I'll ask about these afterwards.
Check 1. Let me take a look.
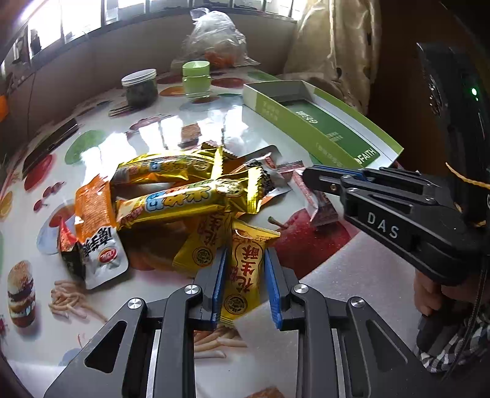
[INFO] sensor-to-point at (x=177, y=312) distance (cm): 6.2
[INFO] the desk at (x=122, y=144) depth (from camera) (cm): 21.0
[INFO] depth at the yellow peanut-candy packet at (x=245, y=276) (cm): 11.3
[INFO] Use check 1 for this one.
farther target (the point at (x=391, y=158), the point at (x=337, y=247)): point at (x=391, y=158)
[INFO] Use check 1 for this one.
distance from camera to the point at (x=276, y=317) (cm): 6.9
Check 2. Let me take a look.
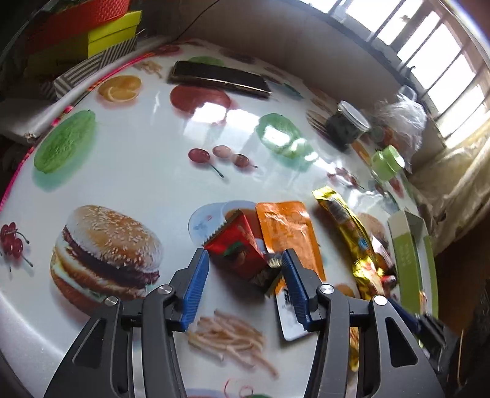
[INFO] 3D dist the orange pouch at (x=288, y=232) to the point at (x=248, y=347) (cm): 10.2
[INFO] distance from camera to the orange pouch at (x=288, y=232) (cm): 16.1
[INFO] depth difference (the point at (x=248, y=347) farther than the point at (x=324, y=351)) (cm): 6.9
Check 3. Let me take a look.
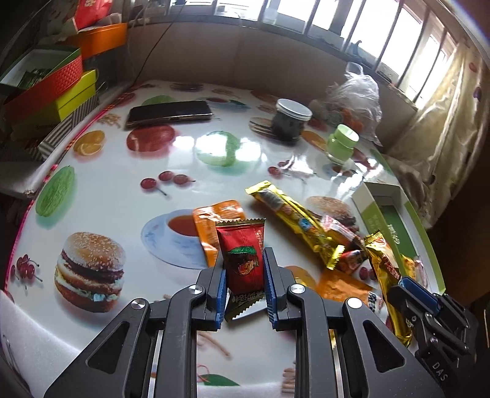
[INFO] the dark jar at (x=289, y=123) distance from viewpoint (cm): 31.7
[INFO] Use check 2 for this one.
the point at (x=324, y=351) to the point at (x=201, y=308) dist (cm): 9.5
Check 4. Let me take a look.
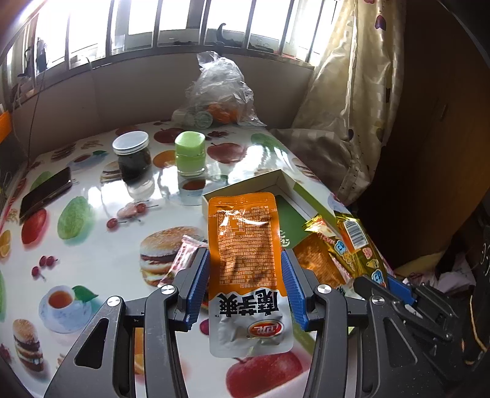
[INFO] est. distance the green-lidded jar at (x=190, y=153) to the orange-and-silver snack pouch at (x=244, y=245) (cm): 21.2
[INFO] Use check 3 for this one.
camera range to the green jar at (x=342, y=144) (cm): 30.5
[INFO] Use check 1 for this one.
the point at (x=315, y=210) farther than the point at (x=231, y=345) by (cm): 4.9
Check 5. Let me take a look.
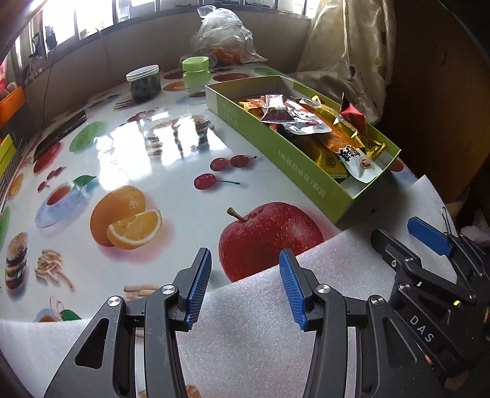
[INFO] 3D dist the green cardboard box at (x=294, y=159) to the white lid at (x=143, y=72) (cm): 32.8
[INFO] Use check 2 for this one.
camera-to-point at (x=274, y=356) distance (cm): 11.3
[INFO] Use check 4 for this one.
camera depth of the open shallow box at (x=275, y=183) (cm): 33.0
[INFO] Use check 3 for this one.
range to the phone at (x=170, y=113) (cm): 29.9
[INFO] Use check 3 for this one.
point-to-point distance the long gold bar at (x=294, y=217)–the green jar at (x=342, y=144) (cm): 20.8
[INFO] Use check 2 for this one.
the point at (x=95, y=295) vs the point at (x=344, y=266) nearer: point at (x=95, y=295)
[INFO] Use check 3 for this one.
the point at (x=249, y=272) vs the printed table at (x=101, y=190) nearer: point at (x=249, y=272)
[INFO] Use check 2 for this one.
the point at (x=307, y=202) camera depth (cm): 19.5
